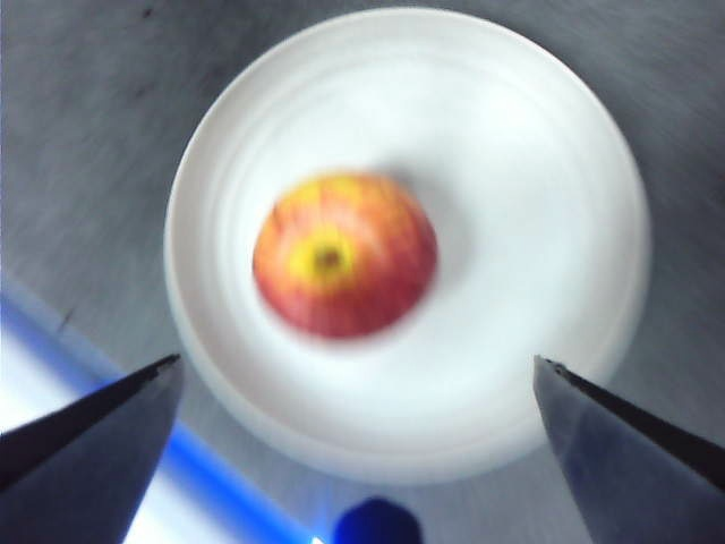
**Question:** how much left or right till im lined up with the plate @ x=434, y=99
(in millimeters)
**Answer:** Right 29 millimeters.

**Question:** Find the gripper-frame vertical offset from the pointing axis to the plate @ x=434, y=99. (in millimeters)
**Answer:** Up 61 millimeters.

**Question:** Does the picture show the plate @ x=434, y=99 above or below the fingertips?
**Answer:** Above.

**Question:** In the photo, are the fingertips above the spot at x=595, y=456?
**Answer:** Yes.

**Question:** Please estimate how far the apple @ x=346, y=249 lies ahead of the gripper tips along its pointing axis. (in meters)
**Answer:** Roughly 0.053 meters.

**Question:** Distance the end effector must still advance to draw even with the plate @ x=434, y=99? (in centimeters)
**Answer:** Roughly 12.9 centimeters.

